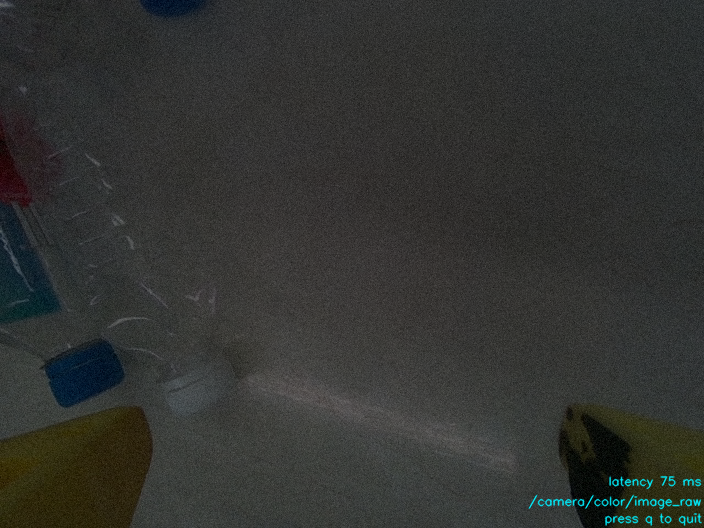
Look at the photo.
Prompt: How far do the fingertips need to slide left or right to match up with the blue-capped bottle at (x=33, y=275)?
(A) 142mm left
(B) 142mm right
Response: (A) 142mm left

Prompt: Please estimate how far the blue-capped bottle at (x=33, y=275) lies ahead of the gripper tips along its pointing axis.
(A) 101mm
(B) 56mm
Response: (A) 101mm

